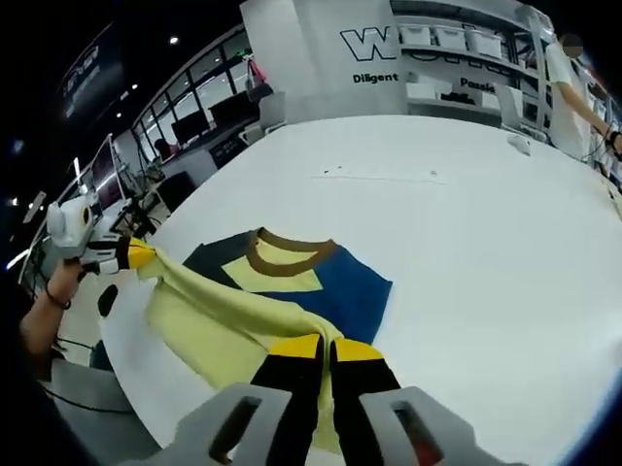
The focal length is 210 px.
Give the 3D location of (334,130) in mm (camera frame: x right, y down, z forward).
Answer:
(43, -417, 680)

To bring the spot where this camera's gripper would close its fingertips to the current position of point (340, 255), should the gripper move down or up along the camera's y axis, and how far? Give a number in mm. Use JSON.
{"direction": "up", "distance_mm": 39}

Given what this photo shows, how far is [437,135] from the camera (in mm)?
507

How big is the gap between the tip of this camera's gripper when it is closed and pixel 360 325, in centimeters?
6.4

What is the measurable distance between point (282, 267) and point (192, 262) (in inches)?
7.10

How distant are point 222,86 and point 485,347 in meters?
4.337

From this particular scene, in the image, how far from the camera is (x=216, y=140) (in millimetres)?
1741

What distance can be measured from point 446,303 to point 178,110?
540.6 cm

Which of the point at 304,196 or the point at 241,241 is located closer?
the point at 241,241

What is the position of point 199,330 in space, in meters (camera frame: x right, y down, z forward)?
(-0.153, 0.109, 0.204)

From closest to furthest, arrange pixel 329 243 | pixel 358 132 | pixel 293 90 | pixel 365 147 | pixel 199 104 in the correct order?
pixel 329 243 → pixel 365 147 → pixel 358 132 → pixel 293 90 → pixel 199 104

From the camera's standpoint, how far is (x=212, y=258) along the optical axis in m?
0.305

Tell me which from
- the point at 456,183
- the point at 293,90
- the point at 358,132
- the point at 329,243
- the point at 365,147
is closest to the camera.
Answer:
the point at 329,243

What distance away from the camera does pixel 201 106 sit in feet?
9.626

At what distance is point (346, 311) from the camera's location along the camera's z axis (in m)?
0.198

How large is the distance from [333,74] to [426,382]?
8.966ft

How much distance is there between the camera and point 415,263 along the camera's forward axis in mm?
225

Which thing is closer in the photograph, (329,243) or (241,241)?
(329,243)

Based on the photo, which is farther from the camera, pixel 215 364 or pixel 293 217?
pixel 293 217

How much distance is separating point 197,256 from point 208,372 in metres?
0.215

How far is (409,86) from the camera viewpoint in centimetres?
129.4

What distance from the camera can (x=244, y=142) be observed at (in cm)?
202.1

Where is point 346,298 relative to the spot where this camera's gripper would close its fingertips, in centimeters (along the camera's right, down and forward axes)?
(1.3, 0.3, 8.2)

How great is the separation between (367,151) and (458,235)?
13.08 inches

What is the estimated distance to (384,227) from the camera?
0.277 m

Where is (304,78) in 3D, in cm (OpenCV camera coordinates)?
(-21.2, -188.9, 178.5)

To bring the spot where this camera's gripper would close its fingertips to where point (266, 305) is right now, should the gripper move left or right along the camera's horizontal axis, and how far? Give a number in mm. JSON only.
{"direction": "left", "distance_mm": 55}
